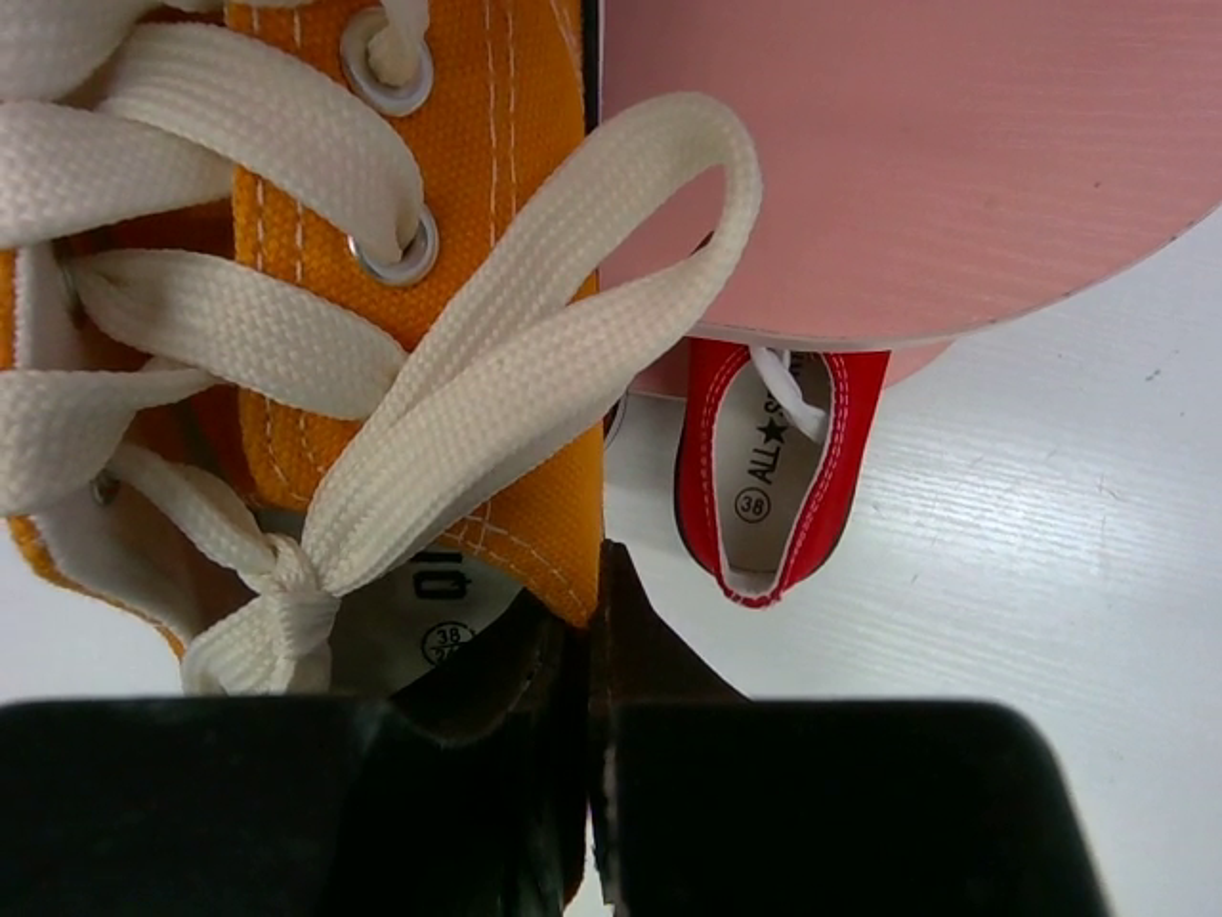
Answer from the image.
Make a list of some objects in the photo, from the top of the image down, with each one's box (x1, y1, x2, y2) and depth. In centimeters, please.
pink round stool: [603, 0, 1222, 374], 13.3 cm
red canvas shoe: [676, 340, 890, 608], 24.8 cm

